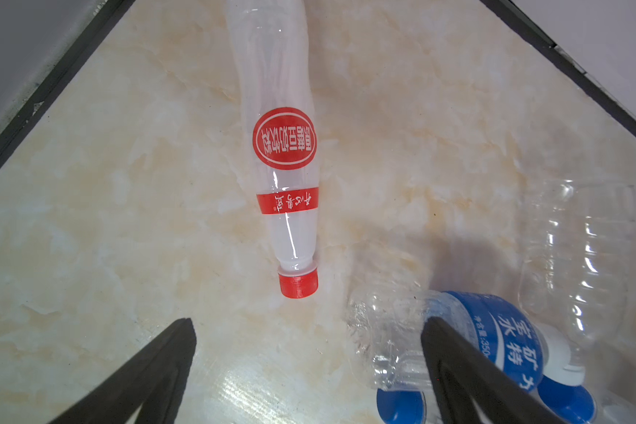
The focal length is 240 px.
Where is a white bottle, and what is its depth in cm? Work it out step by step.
Location: (278, 156)
Edges: (246, 144), (316, 135)
Span in pixels = √((316 - 246)² + (144 - 135)²) = 71 px
True span ≈ 4.8 cm
Distance from the camera = focal length · true span / span in pixels = 240 · 4.8 / 71 = 16.2 cm
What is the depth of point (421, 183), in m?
0.22
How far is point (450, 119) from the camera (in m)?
0.23
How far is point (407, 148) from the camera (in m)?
0.22
